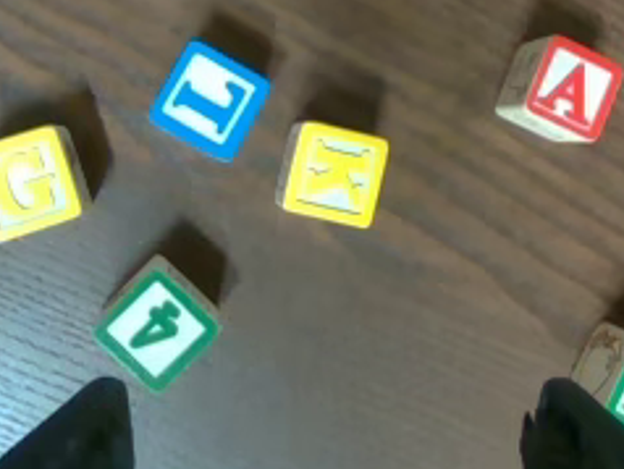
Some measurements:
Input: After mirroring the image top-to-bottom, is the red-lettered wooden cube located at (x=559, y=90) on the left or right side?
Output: right
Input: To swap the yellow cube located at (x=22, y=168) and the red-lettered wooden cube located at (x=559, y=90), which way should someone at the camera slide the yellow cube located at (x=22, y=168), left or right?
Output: right
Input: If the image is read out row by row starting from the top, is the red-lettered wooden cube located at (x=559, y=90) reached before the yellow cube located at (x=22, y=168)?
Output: yes
